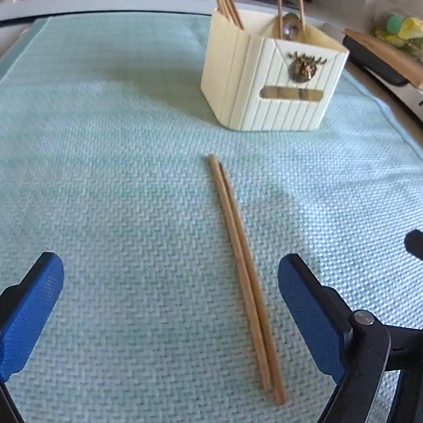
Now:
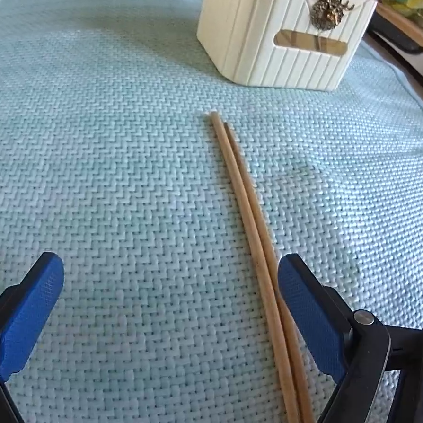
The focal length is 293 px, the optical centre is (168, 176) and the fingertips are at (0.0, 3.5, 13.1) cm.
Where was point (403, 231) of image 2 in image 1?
[366, 243]
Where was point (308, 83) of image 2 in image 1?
[290, 125]
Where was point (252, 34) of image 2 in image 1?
[241, 92]
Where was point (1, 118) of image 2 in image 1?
[48, 156]
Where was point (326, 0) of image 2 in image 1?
[301, 59]
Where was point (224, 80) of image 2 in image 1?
[221, 127]
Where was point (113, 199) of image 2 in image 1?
[137, 218]
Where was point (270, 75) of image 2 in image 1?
[258, 122]
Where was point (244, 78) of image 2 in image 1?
[236, 125]
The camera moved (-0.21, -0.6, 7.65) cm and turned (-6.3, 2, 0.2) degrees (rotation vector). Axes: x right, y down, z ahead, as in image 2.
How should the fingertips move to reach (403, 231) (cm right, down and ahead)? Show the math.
Match in image 1: (366, 243)
Lens distortion: too large to triangulate
Depth ≈ 18.3 cm
Right of the camera ≈ 19.6 cm
Down from the camera ≈ 4.6 cm
From the fingertips = (right, down, depth) - fingertips = (19.6, 4.6, 18.3) - (0.0, 3.5, 13.1) = (19.6, 1.1, 5.2) cm
If I closed now, would that point be between the fingertips? no
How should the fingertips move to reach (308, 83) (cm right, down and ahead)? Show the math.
Match in image 1: (290, 125)
Lens distortion: too large to triangulate
Depth ≈ 27.9 cm
Right of the camera ≈ 15.0 cm
Down from the camera ≈ -10.1 cm
From the fingertips = (right, down, depth) - fingertips = (15.0, -10.1, 27.9) - (0.0, 3.5, 13.1) = (15.0, -13.6, 14.8) cm
If I closed now, would that point be between the fingertips? no
